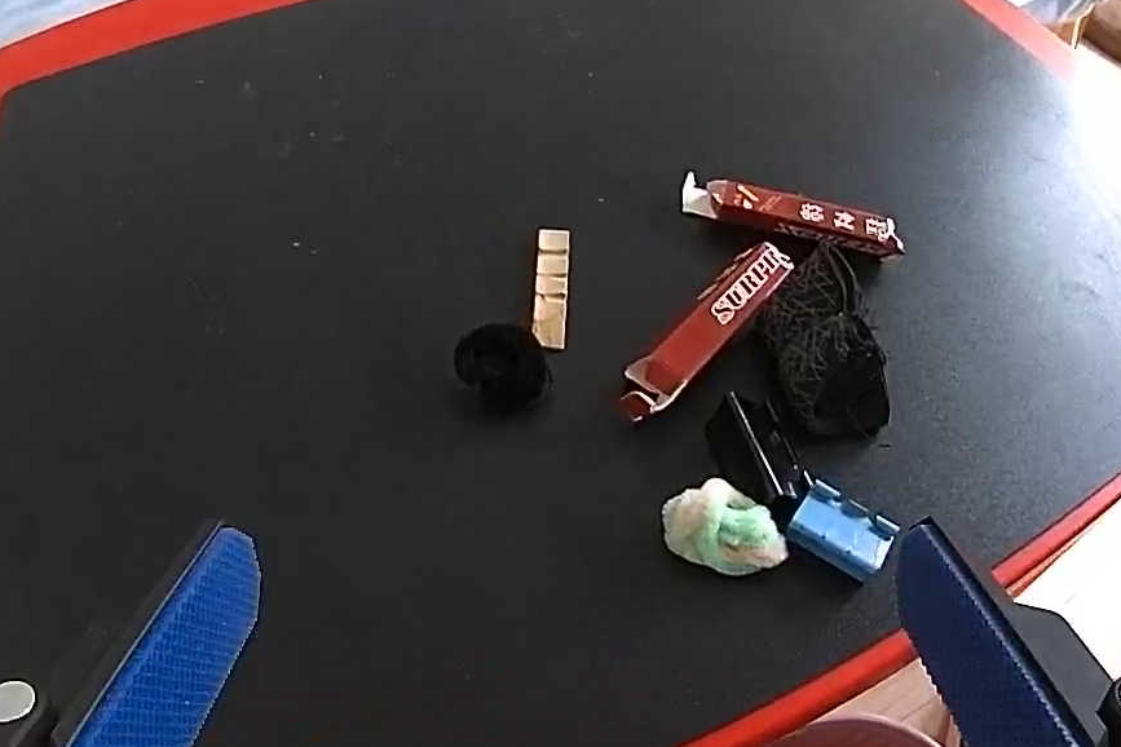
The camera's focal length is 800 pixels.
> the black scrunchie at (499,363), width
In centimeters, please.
It's about 2.6cm across.
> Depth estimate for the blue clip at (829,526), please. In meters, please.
Roughly 0.230m.
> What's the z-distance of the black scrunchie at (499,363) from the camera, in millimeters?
261mm, roughly.
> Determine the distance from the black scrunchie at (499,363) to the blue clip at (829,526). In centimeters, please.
Roughly 11.8cm in a straight line.
